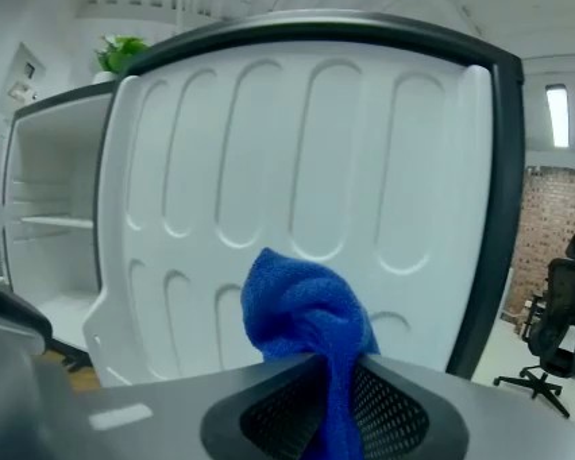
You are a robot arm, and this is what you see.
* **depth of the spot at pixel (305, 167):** 14 centimetres.
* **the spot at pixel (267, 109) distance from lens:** 15 centimetres.
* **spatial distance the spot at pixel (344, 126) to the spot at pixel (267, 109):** 6 centimetres.
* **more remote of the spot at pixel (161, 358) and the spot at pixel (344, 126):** The spot at pixel (161, 358).
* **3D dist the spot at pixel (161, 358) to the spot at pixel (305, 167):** 26 centimetres.
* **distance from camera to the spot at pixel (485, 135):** 9 centimetres.
